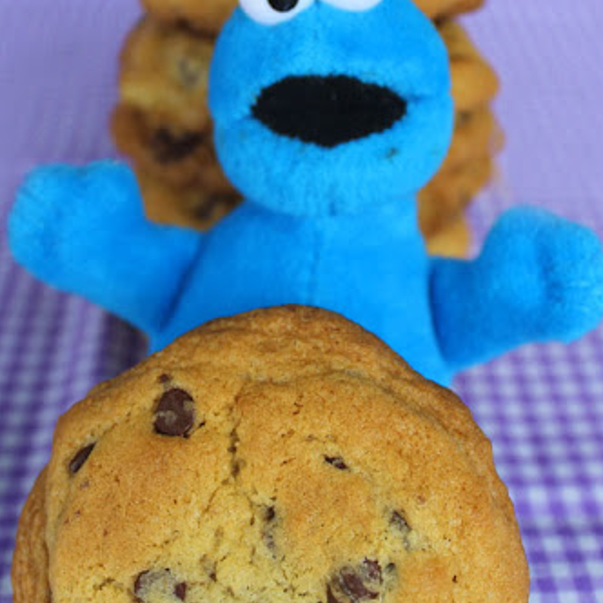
- Estimate depth: the cookie golden crust seen at <276, 569>. Give it in cm. Digits only.
= 28.1
- In this picture, how far from the camera is the blue plush toy in cm? Digits only.
= 31.8
- Please report how much more distance separates the camera from the spot at pixel <545, 542> than from the spot at pixel <291, 404>. Give it in cm. Digits only.
= 7.4
- Work out how far the blue plush toy seen at <316, 189> is from the cookie golden crust seen at <276, 569>. Give it in cm. Digits only.
= 7.0
- Distance of the spot at pixel <293, 494> from the lens in cm? Digits only.
= 28.4
- So is the spot at pixel <400, 322> further from the camera than 63 cm, would you say?
= no
- How distant is the spot at pixel <400, 322> from the spot at pixel <291, 404> in cm? Digits only.
= 4.5
